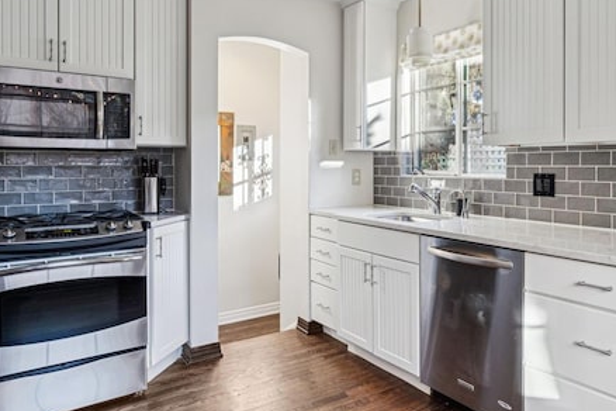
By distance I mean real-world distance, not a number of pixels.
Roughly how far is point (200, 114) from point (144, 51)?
500 millimetres

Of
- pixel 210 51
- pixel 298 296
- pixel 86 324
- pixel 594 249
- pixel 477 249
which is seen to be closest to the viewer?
pixel 594 249

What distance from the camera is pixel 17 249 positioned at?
8.26 ft

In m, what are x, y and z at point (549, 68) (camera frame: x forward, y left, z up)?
(2.27, -1.18, 0.67)

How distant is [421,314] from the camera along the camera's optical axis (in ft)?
8.67

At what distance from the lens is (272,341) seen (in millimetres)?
3642

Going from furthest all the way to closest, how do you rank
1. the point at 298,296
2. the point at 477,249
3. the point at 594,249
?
the point at 298,296 → the point at 477,249 → the point at 594,249

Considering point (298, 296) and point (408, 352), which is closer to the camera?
point (408, 352)

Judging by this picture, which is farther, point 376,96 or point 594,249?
point 376,96

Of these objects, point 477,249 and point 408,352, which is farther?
point 408,352

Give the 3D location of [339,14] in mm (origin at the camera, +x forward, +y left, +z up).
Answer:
(3763, -251, 1489)

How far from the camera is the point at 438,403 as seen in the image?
2.63 metres

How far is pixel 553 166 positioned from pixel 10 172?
3.13 meters

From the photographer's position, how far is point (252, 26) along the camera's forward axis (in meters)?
3.38

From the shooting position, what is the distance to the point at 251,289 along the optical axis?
14.6ft

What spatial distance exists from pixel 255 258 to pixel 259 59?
68.9 inches

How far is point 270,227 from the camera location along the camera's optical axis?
4.52 meters

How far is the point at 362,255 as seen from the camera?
309cm

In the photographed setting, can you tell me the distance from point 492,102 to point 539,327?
1.20 metres

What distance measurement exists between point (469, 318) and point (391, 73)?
2094mm

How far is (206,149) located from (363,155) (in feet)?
4.34

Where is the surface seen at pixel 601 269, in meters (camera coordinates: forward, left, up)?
(1.78, -1.10, -0.24)

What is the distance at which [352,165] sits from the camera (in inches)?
154
